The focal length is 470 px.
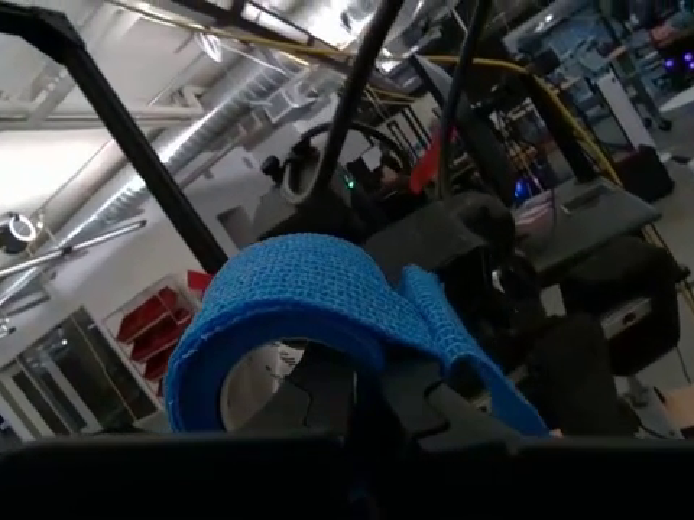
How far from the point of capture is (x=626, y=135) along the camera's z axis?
163.89 inches

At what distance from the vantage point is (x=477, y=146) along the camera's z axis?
3.242ft

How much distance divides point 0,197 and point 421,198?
15.424 ft

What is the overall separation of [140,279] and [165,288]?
286 millimetres

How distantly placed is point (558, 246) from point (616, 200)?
0.636ft

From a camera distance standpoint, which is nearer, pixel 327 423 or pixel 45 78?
pixel 327 423

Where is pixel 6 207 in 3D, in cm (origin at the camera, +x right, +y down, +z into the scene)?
(-311.7, -48.3, 400.6)

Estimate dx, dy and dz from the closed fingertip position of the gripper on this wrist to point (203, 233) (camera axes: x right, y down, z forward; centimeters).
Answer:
(-22.5, -6.0, 59.9)

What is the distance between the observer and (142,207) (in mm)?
5037

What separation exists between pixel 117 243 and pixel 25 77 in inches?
101.49

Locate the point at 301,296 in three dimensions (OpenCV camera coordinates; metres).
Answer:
(-0.009, 0.007, 0.087)

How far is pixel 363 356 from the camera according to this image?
8.6 cm

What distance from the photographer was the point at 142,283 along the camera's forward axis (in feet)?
16.762

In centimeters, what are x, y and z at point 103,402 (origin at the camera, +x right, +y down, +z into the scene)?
(-274.0, 160.2, 501.2)

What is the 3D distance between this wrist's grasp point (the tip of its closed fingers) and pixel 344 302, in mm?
24

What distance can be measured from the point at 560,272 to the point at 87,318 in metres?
5.307

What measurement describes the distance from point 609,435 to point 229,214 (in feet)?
17.374

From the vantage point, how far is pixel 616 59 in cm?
448.8

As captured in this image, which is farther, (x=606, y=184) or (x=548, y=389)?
(x=606, y=184)

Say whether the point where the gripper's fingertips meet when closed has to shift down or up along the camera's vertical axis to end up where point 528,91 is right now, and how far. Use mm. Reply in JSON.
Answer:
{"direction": "up", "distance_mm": 440}

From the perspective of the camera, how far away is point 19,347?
15.765ft

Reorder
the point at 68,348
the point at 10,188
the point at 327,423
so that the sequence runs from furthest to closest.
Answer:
the point at 68,348
the point at 10,188
the point at 327,423

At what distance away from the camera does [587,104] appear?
14.925 feet

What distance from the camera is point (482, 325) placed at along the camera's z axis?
216 mm

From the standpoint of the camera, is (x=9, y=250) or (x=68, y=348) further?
(x=68, y=348)

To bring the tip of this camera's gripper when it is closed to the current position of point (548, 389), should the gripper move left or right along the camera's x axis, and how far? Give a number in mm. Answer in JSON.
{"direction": "right", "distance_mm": 79}

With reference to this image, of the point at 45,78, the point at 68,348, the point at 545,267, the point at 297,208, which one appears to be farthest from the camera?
the point at 68,348
